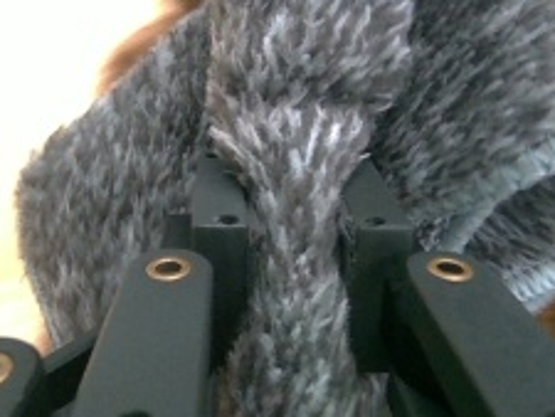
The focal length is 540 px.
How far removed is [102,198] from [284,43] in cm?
5.4

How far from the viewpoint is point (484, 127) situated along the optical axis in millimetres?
101

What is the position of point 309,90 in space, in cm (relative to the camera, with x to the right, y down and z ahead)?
(0.5, -2.0, 9.2)

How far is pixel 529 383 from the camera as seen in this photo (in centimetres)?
5.7

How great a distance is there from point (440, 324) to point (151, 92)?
77 millimetres

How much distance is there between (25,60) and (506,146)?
260 millimetres

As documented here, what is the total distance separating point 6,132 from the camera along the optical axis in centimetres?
24.8

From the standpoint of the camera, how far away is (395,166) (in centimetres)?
11.1

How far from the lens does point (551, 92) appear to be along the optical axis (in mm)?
97

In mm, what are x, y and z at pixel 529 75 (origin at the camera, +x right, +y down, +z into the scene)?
(45, -24, 98)

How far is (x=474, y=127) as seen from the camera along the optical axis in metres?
0.10

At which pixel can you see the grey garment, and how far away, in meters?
[302,223], 0.086 meters

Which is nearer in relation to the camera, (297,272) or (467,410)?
(467,410)

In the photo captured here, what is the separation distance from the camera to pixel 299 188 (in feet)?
0.29

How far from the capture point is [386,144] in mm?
111

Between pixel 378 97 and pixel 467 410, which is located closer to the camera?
pixel 467 410

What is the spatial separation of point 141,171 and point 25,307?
0.12 metres
